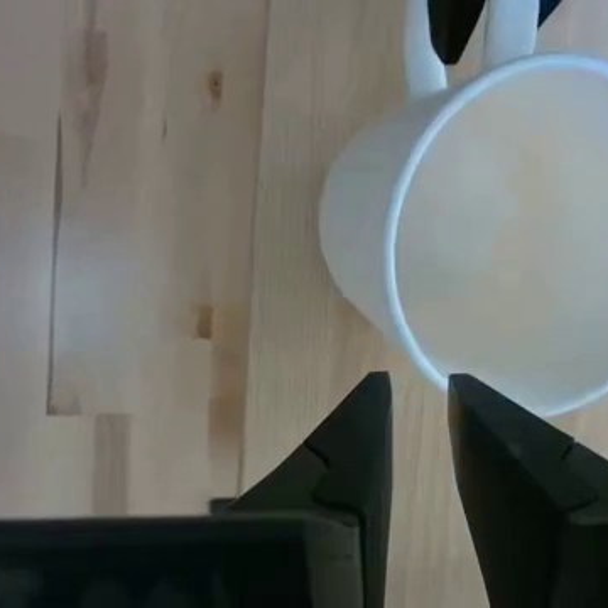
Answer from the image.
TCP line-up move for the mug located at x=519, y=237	3.5 cm right, 1.4 cm up
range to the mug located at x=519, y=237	18.1 cm
